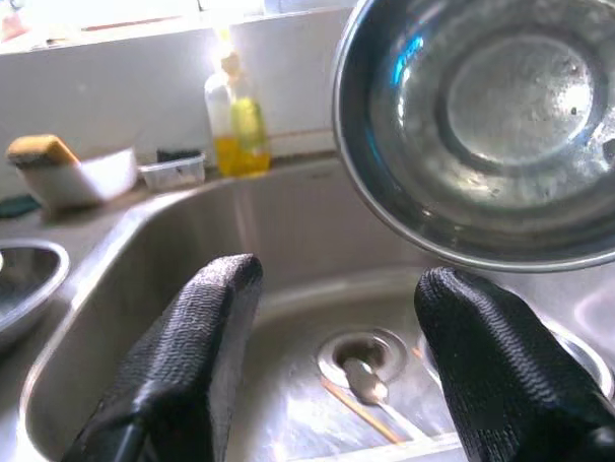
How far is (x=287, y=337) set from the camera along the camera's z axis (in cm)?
51.7

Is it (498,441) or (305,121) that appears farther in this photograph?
(305,121)

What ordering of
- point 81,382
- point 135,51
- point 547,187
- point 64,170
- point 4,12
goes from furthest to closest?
point 4,12 > point 135,51 > point 64,170 > point 81,382 > point 547,187

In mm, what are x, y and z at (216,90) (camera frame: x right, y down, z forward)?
(-109, -168, 499)

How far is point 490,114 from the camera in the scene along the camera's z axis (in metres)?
0.20

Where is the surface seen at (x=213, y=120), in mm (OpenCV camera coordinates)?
(-116, -136, 511)

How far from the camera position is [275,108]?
56.0 cm

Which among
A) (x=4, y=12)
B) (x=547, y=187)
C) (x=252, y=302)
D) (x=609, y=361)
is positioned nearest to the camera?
(x=252, y=302)

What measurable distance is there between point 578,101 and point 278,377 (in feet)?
1.27

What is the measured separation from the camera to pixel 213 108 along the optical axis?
0.51 m

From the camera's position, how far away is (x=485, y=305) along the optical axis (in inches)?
3.02

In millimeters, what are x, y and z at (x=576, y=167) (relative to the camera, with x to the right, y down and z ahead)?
(126, -30, 191)

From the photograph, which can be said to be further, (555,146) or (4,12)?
(4,12)

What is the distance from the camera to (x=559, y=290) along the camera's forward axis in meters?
0.43

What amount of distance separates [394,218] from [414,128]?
2.30 inches

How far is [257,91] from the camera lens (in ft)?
1.81

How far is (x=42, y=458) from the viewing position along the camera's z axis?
0.16 meters

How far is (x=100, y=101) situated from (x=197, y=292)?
54.7 cm

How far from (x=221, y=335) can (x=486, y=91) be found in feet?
0.62

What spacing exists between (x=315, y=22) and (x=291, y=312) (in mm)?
377

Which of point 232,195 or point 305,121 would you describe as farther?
point 305,121

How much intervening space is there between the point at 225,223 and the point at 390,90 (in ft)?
1.12

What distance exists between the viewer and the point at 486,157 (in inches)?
8.17
